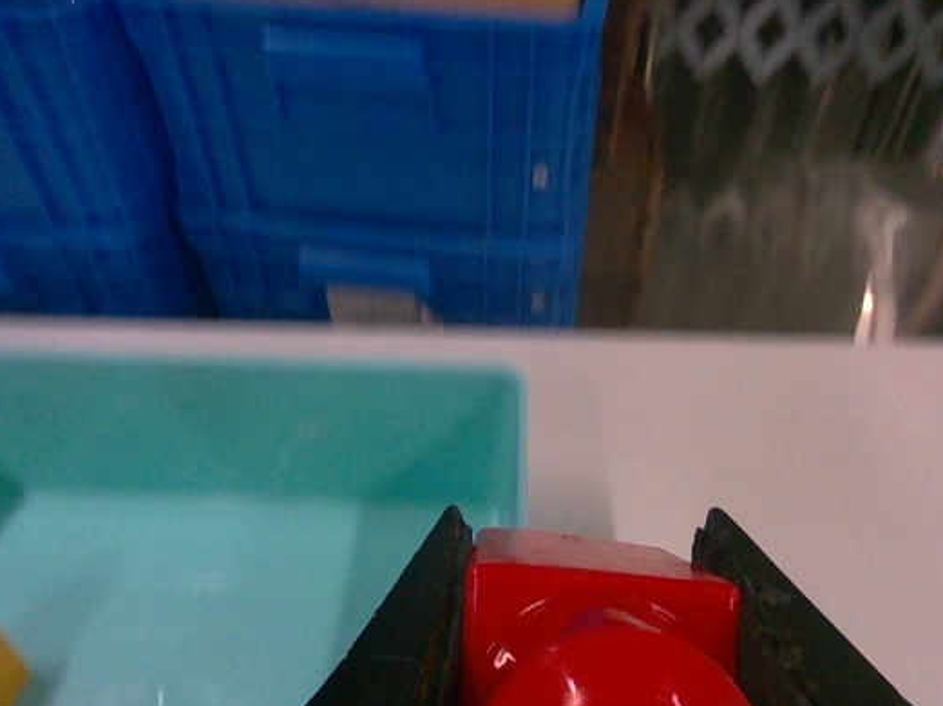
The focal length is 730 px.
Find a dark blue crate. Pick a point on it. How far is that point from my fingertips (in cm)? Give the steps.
Where the fingertips would meet: pixel (574, 533), depth ≈ 10.1 cm
Dark blue crate: pixel (382, 116), depth ≈ 49.6 cm
Forward = object depth - fingertip depth = 49.6 - 10.1 = 39.5 cm
Right of the fingertips ≈ -9.5 cm
Down from the fingertips ≈ -19.5 cm
Distance = √(forward² + right² + down²) = √(39.5² + (-9.5)² + (-19.5)²) = 45.1 cm
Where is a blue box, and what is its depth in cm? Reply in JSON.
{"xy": [44, 134], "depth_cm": 48.9}
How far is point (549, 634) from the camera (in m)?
0.076
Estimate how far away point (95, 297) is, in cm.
57.4
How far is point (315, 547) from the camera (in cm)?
38.5
